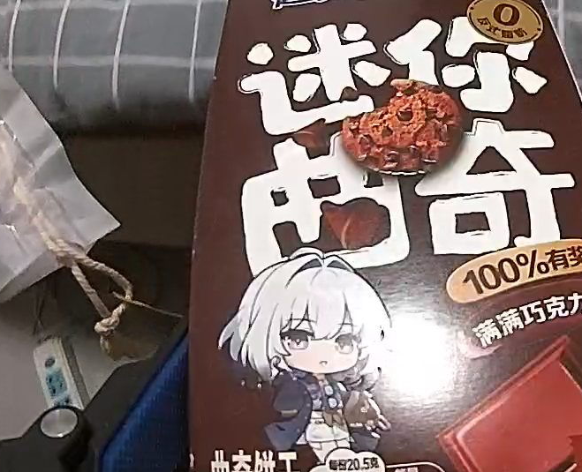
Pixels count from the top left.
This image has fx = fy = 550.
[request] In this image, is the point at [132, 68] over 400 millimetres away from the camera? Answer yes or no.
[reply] No
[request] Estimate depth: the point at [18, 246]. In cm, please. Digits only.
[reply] 16.6
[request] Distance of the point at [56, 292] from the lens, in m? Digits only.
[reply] 0.815
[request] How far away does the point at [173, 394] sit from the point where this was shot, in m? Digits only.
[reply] 0.097
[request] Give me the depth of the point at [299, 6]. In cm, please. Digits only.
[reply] 13.7
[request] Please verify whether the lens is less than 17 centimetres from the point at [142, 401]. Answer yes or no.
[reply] Yes
